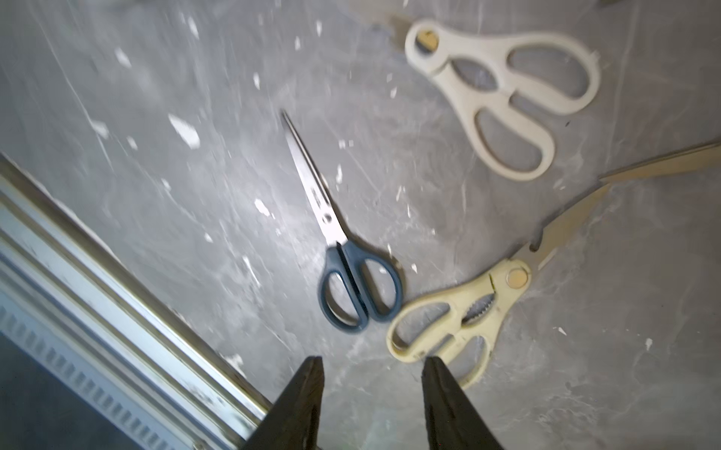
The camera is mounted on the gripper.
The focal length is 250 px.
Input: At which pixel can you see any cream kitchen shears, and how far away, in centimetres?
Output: (460, 315), 20.1 centimetres
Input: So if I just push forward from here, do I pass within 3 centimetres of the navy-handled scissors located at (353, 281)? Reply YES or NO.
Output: NO
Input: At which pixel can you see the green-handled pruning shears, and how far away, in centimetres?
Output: green-handled pruning shears not found
